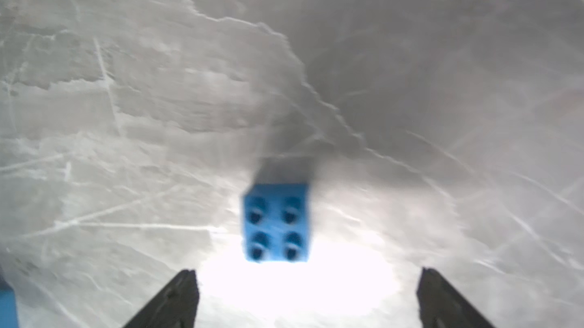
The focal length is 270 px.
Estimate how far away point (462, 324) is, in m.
0.070
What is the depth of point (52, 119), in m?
0.151
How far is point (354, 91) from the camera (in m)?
0.140
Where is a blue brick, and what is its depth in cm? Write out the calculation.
Position in the image: (276, 215)
Endpoints: (243, 222), (309, 222)
Size in the image = 309 - 243 = 66 px
Actual size ≈ 3.1 cm
Distance = focal length * actual size / size in the image = 270 * 3.1 / 66 = 12.7 cm
